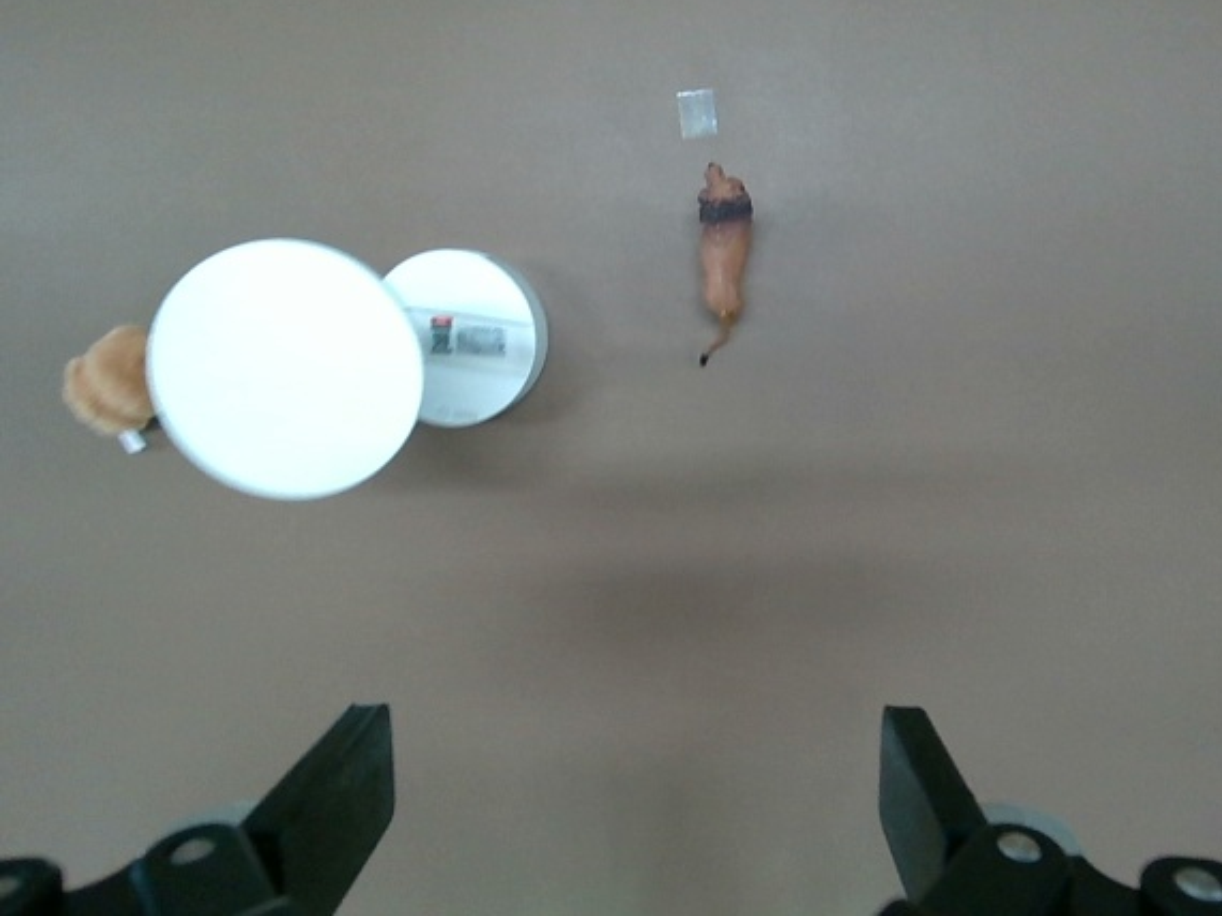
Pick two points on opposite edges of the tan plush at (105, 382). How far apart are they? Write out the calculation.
Physical size ≈ 6.8 cm
Edge pixels: (102, 338), (110, 434)
Apparent size = √((110 − 102)² + (434 − 338)²) = 96 px
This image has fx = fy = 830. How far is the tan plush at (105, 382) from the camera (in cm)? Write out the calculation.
Distance from the camera = focal length × physical size / apparent size = 830 × 6.8 / 96 = 58.8 cm
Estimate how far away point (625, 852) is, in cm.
64.5
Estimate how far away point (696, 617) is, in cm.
61.0
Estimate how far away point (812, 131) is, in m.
0.552
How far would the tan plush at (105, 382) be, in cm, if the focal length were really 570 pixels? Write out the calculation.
Distance from the camera = focal length × physical size / apparent size = 570 × 6.8 / 96 = 40.4 cm
